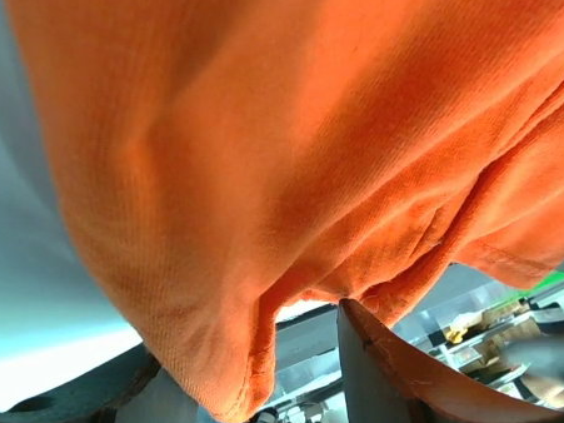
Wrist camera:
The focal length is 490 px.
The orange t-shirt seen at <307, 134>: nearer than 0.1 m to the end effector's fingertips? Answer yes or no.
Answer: Yes.
